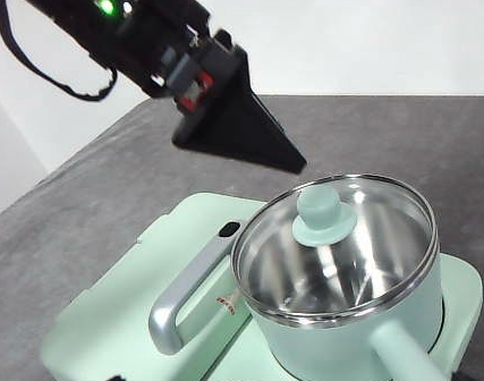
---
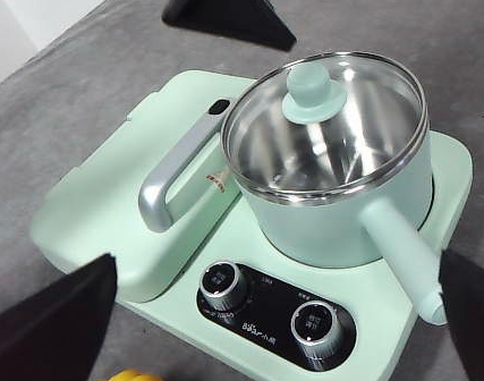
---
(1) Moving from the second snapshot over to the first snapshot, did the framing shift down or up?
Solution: up
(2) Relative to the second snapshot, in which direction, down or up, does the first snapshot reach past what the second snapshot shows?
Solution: up
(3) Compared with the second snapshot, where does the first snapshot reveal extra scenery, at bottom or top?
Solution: top
